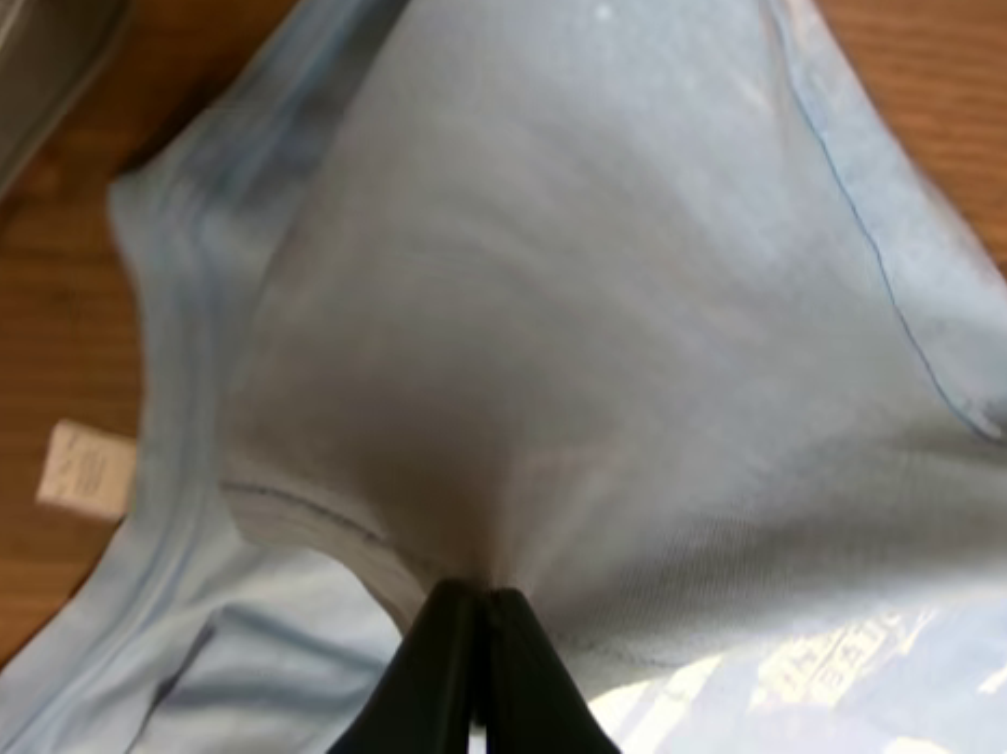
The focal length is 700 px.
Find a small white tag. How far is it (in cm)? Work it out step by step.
Location: (89, 461)
Opposite edges: (47, 460), (131, 481)
Span in the image = sqrt((131 - 47)^2 + (481 - 460)^2) = 87 px
True span: about 2.4 cm
Depth = focal length * true span / span in the image = 700 * 2.4 / 87 = 19.3 cm
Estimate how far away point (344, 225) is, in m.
0.178
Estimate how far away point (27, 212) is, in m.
0.174
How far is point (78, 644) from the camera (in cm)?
22.4
